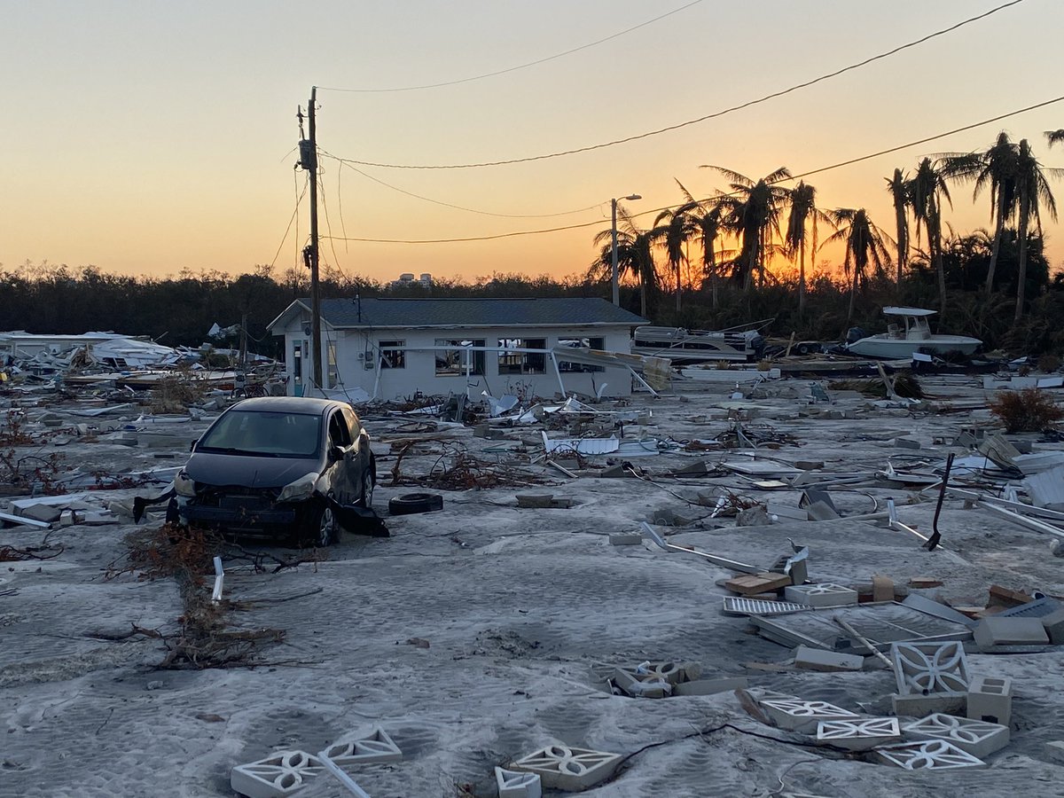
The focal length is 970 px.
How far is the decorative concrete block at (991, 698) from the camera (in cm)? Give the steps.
Edge pixels: (989, 676), (990, 722)
Actual size ≈ 24.4 cm
Size in pixels = √((990 − 989)² + (722 − 676)²) = 46 px
Distance = focal length × actual size / size in pixels = 970 × 24.4 / 46 = 514.5 cm
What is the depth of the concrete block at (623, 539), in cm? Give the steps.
Edge pixels: (608, 539), (642, 539)
Actual size ≈ 35.5 cm
Size in pixels = 642 − 608 = 34 px
Distance = focal length × actual size / size in pixels = 970 × 35.5 / 34 = 1012.8 cm
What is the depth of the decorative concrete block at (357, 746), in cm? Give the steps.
Edge pixels: (321, 753), (398, 747)
Actual size ≈ 37.9 cm
Size in pixels = √((398 − 321)² + (753 − 747)²) = 77 px
Distance = focal length × actual size / size in pixels = 970 × 37.9 / 77 = 477.4 cm
